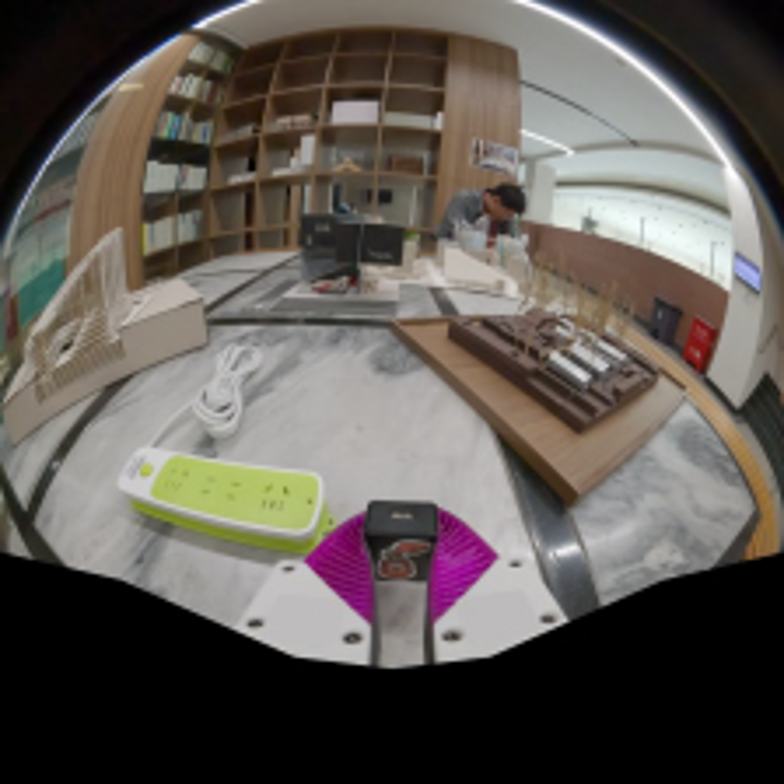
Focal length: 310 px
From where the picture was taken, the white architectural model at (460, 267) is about 40.5 in away.
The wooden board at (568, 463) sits 11.1 in from the camera.
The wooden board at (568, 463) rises 0.8 in from the table.
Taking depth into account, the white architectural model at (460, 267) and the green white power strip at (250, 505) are 41.3 in apart.
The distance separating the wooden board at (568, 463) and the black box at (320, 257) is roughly 30.3 in.
